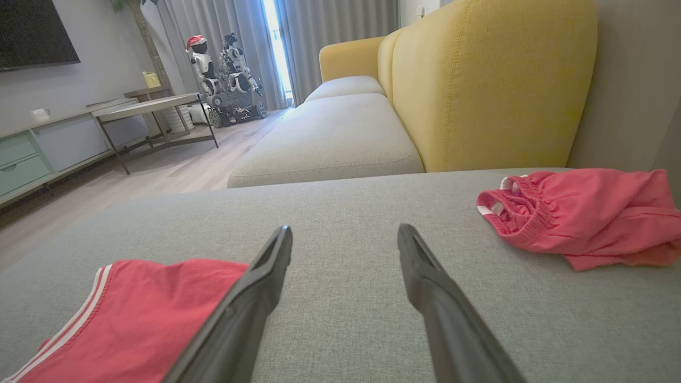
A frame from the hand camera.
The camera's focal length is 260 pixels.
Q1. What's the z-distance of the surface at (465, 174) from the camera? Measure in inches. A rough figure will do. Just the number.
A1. 19

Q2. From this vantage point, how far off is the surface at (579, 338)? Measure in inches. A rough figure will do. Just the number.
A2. 8

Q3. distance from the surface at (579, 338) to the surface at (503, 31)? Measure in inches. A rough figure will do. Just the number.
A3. 21

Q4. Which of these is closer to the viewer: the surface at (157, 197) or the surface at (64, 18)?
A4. surface at (157, 197)

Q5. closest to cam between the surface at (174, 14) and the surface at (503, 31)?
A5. surface at (503, 31)

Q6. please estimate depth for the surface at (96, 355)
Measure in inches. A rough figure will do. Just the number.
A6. 9

